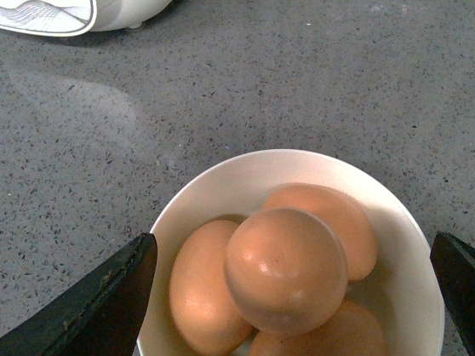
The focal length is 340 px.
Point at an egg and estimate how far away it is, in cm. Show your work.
Pixel: (286, 273)
Edges: (274, 210), (297, 334)
Size in pixels = sqrt((297 - 274)^2 + (334 - 210)^2) = 126 px
Real size: about 3.8 cm
Distance from the camera = focal length * real size / size in pixels = 340 * 3.8 / 126 = 10.3 cm
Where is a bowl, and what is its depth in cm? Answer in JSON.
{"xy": [233, 187], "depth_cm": 16.2}
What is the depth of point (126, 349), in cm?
8.5
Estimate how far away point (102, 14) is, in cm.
24.2
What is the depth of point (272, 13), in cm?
30.4
